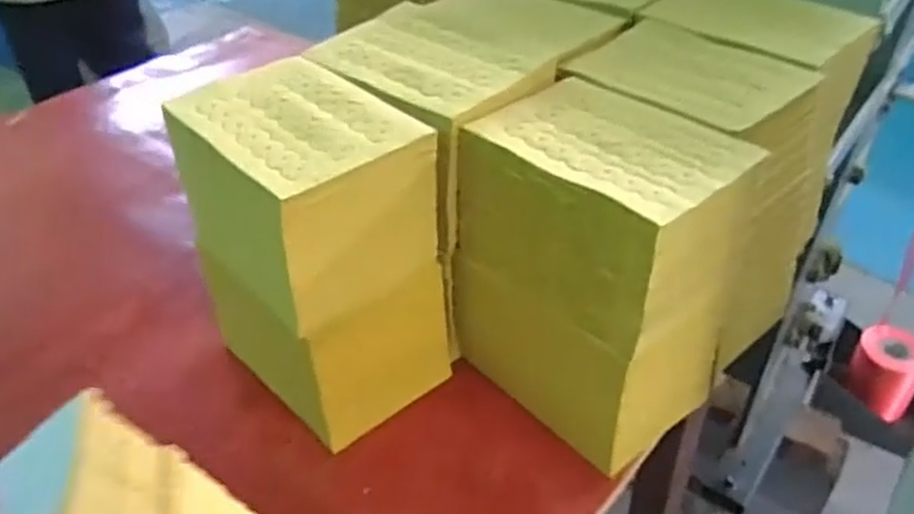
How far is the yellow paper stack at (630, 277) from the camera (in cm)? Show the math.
Edges: (604, 87), (606, 474)
Actual size ≈ 27.9 cm
Apparent size = √((606 - 604)² + (474 - 87)²) = 387 px
Focal length ≈ 760 px
Depth = focal length · actual size / apparent size = 760 · 27.9 / 387 = 54.8 cm
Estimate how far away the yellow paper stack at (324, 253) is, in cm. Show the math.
Edges: (282, 58), (374, 428)
Actual size ≈ 28.1 cm
Apparent size = √((374 - 282)² + (428 - 58)²) = 381 px
Depth = focal length · actual size / apparent size = 760 · 28.1 / 381 = 56.1 cm
